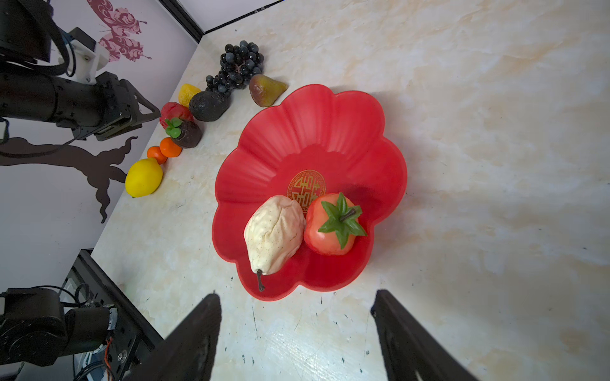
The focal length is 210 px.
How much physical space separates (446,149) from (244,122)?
0.343 meters

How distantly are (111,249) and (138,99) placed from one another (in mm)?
363

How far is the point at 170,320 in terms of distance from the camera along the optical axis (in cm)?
34.0

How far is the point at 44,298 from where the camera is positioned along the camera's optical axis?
0.316m

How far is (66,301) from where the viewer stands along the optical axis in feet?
1.672

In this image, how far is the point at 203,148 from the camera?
0.471 metres

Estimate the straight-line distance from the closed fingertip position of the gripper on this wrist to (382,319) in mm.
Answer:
38

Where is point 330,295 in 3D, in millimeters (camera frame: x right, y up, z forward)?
(37, -116, 238)

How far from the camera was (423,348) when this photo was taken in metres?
0.065

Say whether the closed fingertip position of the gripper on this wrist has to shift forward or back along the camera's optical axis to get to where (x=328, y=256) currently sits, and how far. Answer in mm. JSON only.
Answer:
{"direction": "forward", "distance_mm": 133}

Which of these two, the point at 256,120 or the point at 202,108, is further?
the point at 202,108

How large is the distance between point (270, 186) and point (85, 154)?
58.4cm

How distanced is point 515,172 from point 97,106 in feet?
1.671

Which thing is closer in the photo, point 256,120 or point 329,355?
point 329,355

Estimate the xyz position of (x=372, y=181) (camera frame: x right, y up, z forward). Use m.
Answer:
(0.084, 0.003, 0.238)

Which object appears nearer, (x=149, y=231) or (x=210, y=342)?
(x=210, y=342)

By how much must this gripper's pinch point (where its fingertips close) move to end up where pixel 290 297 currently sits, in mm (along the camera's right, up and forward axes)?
(-9, -78, 164)

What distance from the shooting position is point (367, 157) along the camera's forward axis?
249 mm

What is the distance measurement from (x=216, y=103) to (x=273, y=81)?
14.4cm

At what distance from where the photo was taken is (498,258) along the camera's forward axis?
182 millimetres

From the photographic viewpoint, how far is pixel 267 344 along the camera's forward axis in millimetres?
253

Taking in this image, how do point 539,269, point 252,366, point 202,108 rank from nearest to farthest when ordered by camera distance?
point 539,269 < point 252,366 < point 202,108

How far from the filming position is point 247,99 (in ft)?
1.490

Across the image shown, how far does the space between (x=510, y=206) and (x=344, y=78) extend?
25.8 centimetres

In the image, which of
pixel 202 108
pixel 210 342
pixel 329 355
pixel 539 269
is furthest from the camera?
pixel 202 108

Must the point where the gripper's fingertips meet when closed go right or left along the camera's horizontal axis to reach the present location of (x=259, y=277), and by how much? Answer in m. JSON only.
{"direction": "left", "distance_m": 0.038}

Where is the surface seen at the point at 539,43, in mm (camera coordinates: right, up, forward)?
(255, 136, 224)
